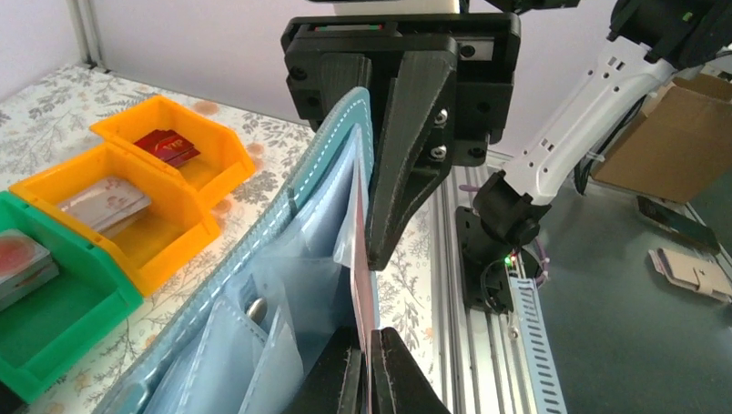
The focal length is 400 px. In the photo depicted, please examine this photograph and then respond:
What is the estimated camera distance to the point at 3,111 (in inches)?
23.20

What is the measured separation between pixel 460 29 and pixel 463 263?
0.467 metres

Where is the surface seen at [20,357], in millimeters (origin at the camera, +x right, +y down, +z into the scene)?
(-331, 144, 369)

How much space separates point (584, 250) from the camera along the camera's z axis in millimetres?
687

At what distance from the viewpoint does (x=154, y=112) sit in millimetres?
578

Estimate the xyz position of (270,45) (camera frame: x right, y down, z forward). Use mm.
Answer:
(-175, -297, 721)

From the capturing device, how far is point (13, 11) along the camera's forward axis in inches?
23.19

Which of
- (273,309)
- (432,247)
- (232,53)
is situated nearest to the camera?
(273,309)

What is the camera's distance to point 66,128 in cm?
59.5

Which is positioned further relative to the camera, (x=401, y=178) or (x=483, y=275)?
(x=483, y=275)

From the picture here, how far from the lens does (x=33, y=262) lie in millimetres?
397

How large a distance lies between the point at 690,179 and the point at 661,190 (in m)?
0.055

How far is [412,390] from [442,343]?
1.529 feet

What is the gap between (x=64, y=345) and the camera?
348mm

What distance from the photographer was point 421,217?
65.2 centimetres

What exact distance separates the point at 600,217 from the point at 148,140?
81.2 centimetres

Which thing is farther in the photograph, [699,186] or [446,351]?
[699,186]

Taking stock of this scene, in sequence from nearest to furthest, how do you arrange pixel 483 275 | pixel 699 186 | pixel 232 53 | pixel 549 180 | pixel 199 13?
pixel 549 180
pixel 483 275
pixel 199 13
pixel 232 53
pixel 699 186

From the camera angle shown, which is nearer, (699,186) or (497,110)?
(497,110)

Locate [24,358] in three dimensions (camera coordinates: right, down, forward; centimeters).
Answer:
(-32.7, 14.5, 36.9)

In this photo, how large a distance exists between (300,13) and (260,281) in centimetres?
71.5

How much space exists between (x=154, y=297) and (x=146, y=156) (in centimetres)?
17.6

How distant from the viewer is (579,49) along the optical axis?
699 millimetres
